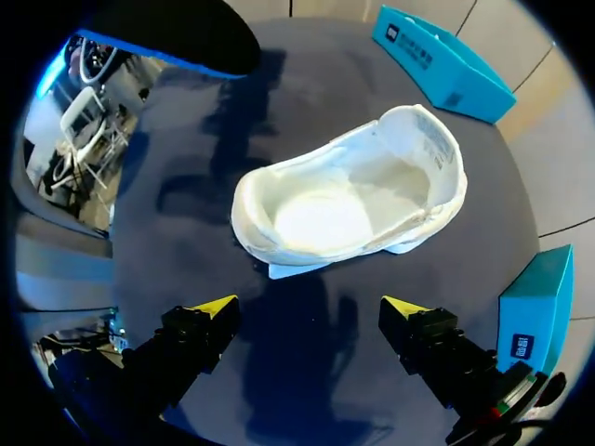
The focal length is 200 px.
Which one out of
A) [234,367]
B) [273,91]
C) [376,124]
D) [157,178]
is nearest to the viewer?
[376,124]

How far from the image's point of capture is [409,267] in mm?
223

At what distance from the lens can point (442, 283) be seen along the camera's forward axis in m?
0.22

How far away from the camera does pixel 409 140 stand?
0.12m

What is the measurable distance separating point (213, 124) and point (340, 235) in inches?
10.14

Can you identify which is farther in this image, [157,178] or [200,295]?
[157,178]

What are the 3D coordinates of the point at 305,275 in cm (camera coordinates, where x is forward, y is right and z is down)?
(21.2, -0.6, 5.2)

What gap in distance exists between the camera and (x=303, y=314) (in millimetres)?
203

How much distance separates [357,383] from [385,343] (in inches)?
2.56

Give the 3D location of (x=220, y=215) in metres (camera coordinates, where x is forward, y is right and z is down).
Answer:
(0.220, -0.109, -0.016)

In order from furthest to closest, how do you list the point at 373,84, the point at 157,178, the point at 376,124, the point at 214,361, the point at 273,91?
1. the point at 373,84
2. the point at 273,91
3. the point at 157,178
4. the point at 376,124
5. the point at 214,361

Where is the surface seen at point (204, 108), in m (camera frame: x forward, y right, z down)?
(0.257, -0.184, -0.210)

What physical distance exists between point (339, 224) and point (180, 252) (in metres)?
0.20

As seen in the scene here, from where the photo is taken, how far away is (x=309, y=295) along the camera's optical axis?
0.21 m

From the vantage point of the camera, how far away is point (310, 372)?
0.614 ft

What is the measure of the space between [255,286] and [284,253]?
106 mm

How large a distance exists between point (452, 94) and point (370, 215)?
351 mm

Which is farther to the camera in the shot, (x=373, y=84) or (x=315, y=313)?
(x=373, y=84)

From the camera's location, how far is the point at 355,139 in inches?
5.39

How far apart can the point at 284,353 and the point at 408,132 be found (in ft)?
0.80

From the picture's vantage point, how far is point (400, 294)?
0.704 feet

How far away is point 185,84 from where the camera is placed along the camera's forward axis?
0.28 meters
